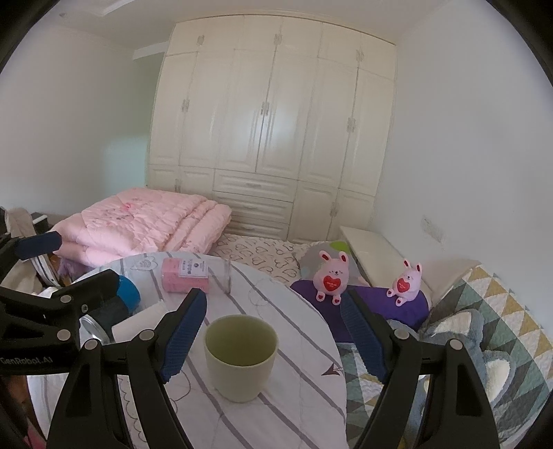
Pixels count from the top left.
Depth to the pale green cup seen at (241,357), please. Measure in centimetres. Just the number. 23.6
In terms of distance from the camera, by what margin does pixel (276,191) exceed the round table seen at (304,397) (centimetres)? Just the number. 173.7
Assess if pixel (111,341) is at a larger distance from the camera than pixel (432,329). no
